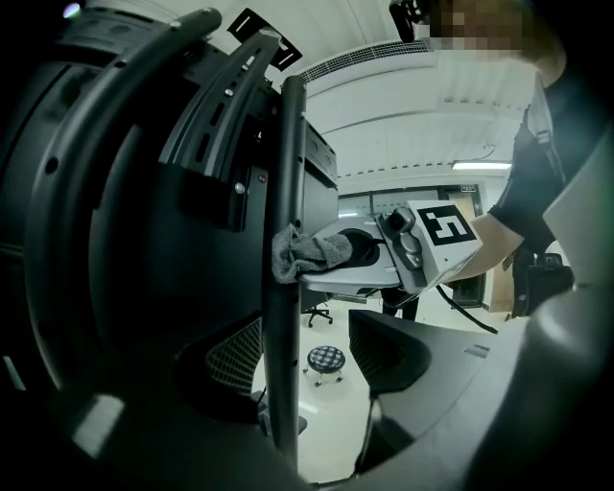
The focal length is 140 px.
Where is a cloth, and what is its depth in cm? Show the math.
Location: (308, 254)
Edge pixels: (272, 254), (351, 254)
Size in pixels = 351 - 272 = 79 px
Real size: about 7.1 cm
Distance = focal length * real size / size in pixels = 140 * 7.1 / 79 = 12.6 cm
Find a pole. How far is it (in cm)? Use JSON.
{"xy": [283, 345], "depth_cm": 15.1}
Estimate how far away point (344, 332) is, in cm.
189.8
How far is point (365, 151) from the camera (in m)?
2.231
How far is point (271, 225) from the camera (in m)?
0.167
